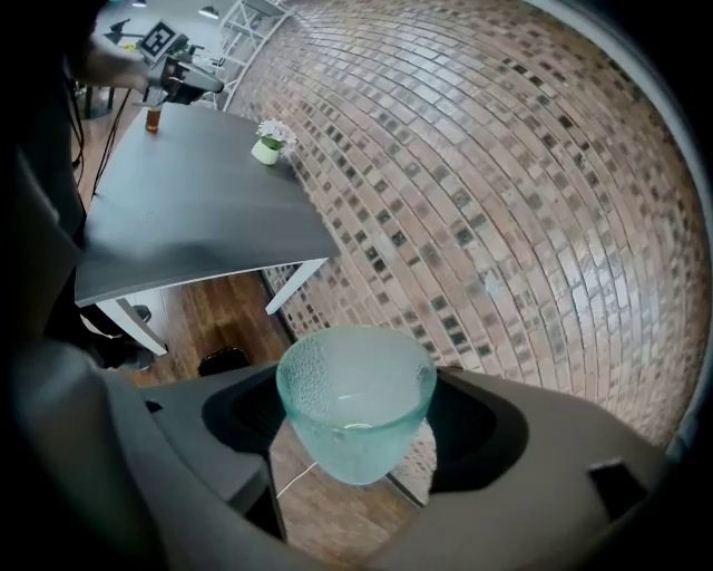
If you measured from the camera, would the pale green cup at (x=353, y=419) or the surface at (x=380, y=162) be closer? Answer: Closer: the pale green cup at (x=353, y=419)
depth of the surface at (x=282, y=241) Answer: It's roughly 50.9cm from the lens.
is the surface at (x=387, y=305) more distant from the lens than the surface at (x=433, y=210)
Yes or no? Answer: Yes.
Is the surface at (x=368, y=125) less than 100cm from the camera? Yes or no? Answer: Yes.
